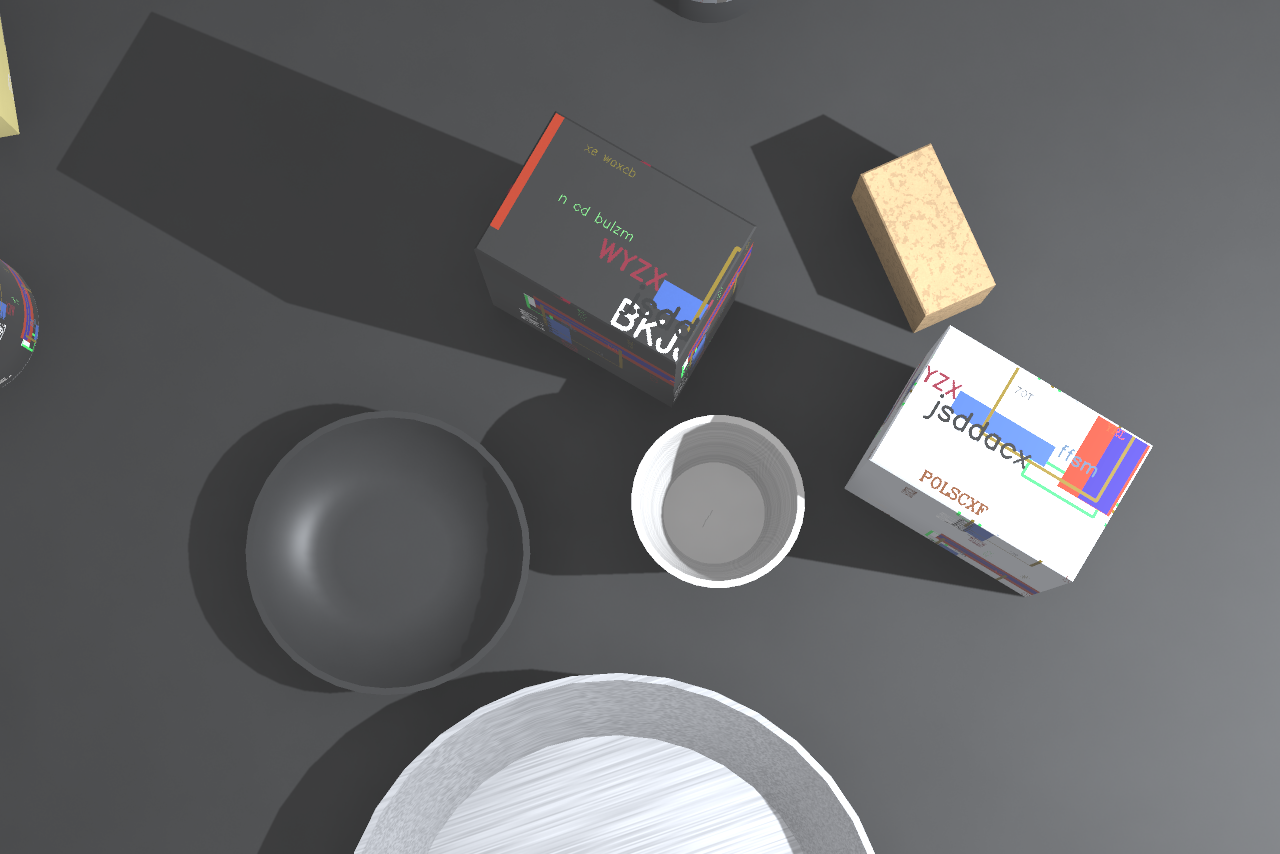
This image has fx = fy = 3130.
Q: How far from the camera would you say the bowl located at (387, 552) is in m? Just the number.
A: 1.40
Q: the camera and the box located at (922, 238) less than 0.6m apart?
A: no
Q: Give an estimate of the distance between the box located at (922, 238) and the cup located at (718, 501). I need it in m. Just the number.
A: 0.15
